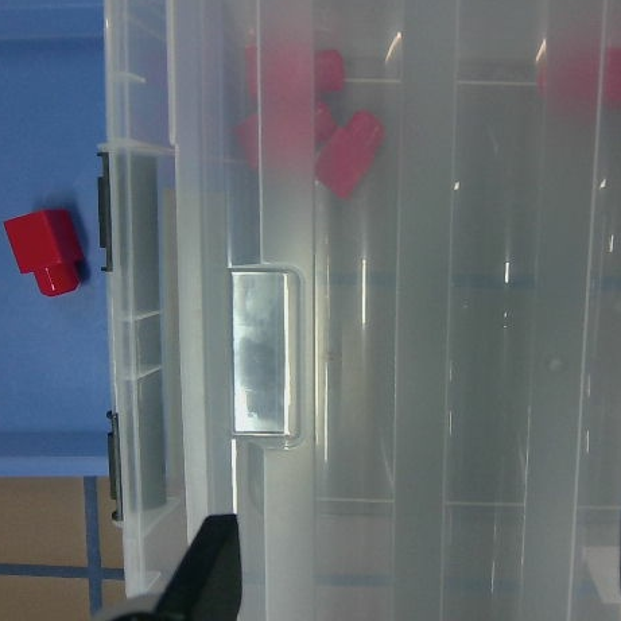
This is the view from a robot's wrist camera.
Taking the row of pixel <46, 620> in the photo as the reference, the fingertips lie above it.
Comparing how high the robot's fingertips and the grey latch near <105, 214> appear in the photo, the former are lower.
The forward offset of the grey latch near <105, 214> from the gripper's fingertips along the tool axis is 12.5 centimeters.
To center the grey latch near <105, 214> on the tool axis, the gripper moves 13.4 centimeters to the left and 8.2 centimeters up.
